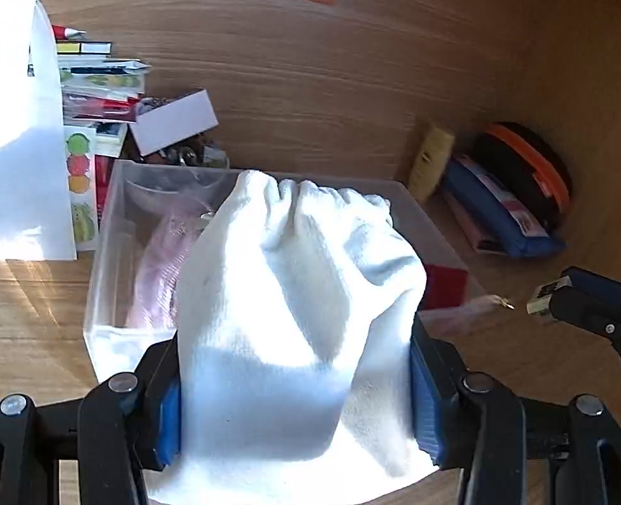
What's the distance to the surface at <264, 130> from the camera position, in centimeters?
Somewhere near 41 centimeters.
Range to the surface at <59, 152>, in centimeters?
Maybe 22 centimeters.
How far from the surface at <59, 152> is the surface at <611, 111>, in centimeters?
Roughly 57 centimeters in a straight line.
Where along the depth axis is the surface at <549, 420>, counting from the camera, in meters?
Close to 0.07 meters.
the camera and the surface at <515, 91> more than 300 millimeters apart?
yes
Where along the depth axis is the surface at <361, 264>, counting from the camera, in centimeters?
It's about 10 centimeters away.
